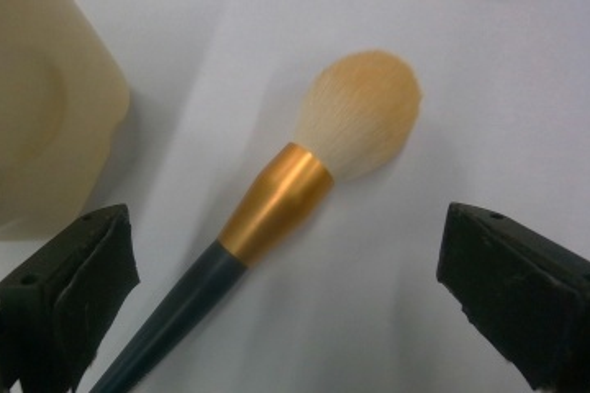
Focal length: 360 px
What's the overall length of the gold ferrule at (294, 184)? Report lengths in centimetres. 4.5
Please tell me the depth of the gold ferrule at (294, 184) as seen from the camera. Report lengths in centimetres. 12.7
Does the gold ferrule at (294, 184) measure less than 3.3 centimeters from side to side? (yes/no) Yes.
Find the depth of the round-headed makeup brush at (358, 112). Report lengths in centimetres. 12.0
